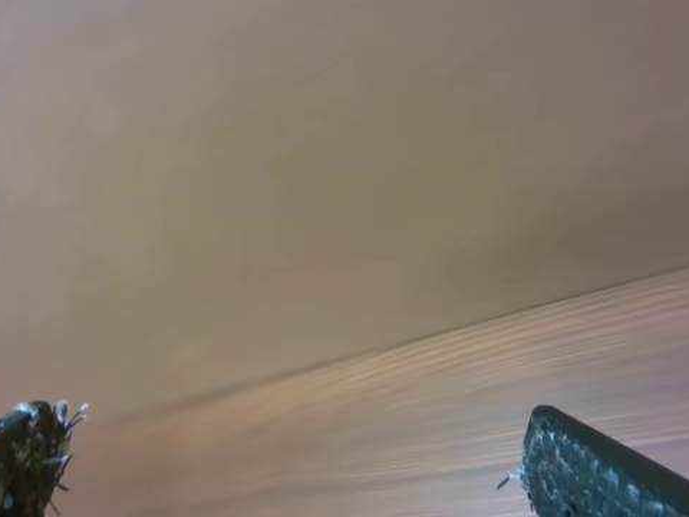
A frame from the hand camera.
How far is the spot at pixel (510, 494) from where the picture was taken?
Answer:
458 mm
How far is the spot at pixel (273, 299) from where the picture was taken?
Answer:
564 mm
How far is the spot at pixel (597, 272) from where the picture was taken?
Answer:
529 mm
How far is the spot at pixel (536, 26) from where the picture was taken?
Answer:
349 mm
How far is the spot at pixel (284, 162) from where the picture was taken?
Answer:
428 mm
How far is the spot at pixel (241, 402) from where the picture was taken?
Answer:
684 mm
